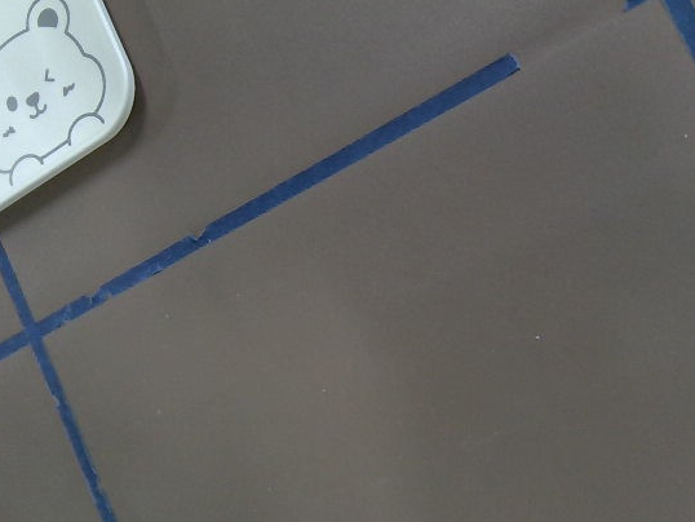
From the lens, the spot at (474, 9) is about 11in away.
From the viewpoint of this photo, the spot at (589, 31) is 11in away.
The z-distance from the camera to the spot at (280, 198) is 13in.
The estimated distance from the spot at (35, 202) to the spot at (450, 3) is 11in.
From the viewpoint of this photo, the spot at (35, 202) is 15in away.
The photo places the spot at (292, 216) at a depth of 13in.
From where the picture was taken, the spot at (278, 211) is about 13in away.
